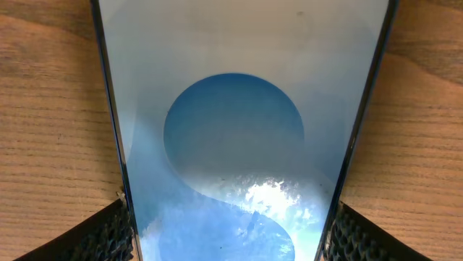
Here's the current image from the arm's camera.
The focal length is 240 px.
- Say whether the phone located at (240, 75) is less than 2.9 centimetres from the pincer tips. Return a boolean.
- false
